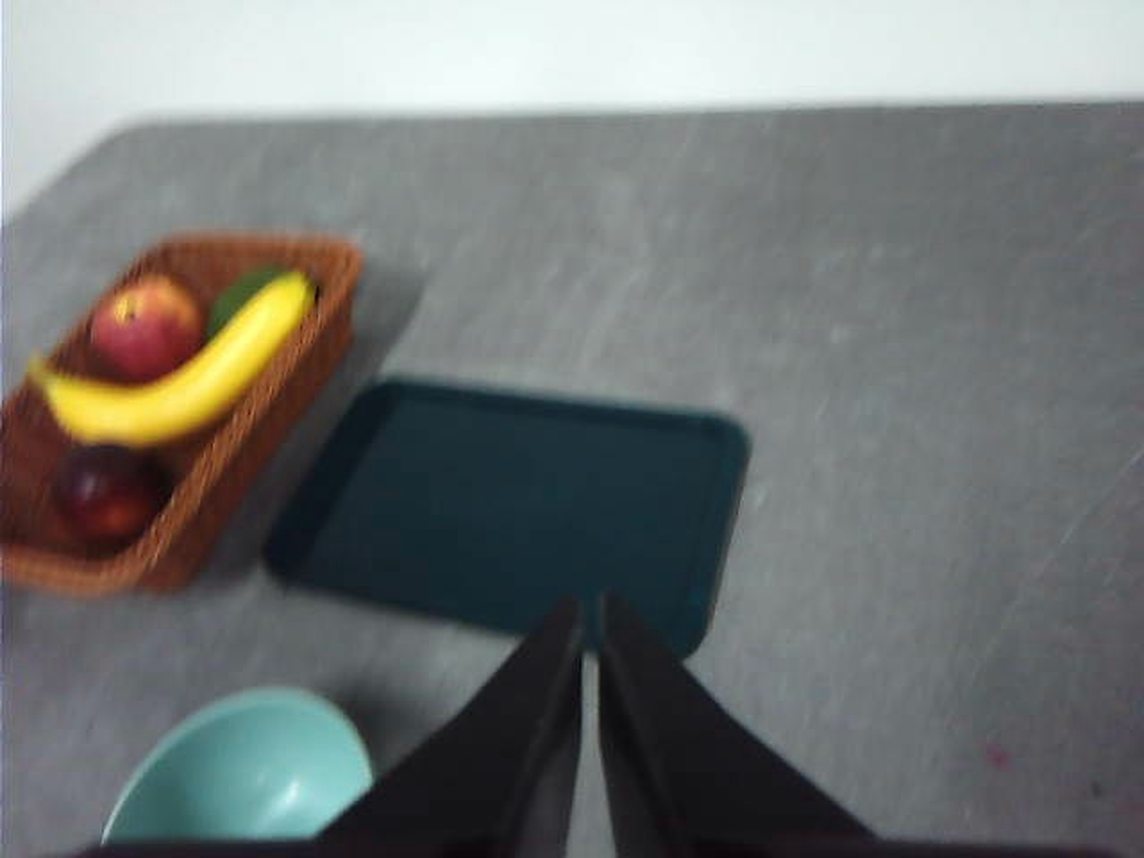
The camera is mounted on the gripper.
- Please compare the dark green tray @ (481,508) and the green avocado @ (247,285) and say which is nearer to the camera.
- the dark green tray
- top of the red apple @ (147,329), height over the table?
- roughly 3.2 inches
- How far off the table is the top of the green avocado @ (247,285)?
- roughly 2.6 inches
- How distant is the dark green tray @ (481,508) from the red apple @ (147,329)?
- roughly 10.4 inches
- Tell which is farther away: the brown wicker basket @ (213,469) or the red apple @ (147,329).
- the red apple
